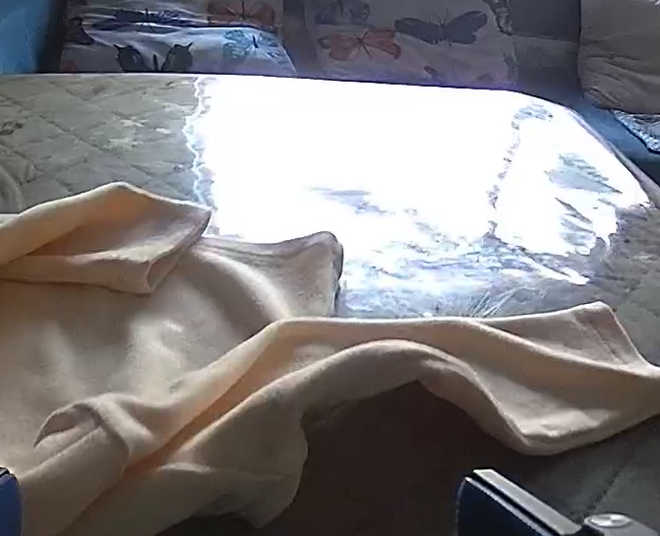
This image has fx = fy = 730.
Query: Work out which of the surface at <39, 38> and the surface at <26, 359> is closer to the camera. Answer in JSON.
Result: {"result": "surface at <26, 359>"}
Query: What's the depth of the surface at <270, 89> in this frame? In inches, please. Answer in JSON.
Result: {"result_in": 25.9}
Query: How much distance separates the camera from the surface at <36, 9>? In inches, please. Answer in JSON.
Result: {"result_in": 66.4}
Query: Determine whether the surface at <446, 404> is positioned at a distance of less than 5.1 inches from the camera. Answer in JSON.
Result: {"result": false}
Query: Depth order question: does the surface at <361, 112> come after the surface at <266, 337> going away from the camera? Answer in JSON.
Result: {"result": true}
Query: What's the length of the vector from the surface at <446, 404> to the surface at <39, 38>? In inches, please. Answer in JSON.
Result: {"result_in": 68.2}
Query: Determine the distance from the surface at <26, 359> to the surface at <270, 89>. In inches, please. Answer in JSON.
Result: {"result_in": 17.1}
